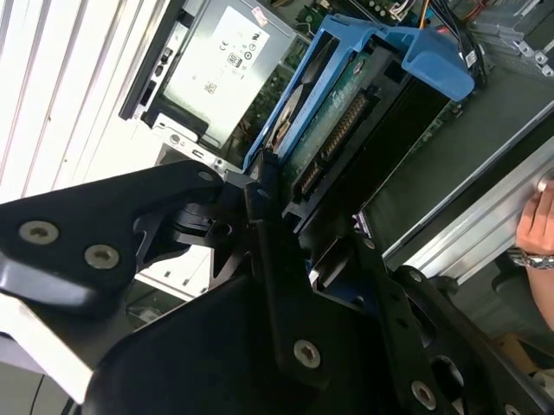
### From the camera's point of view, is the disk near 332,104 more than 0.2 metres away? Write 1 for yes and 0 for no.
0

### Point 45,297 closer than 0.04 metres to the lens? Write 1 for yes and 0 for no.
0

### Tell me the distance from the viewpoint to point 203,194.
approx. 0.106 metres

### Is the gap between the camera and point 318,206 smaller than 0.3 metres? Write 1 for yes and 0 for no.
1

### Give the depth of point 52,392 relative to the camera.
approx. 1.124 metres

